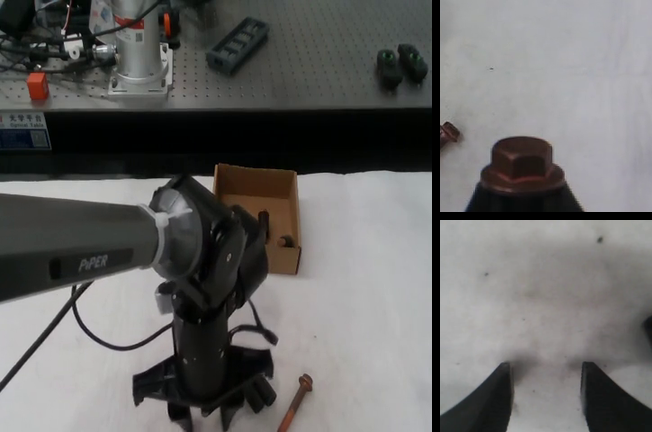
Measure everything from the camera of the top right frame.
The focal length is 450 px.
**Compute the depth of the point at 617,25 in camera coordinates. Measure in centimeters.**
I'd say 40.3 cm.

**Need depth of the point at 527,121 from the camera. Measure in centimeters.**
Estimated at 38.4 cm.

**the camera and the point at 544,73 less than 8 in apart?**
No

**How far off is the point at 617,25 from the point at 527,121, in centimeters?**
Straight line: 11.8 cm.

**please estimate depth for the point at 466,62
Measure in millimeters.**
It's about 409 mm away.

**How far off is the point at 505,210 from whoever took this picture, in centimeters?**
Roughly 10.2 cm.

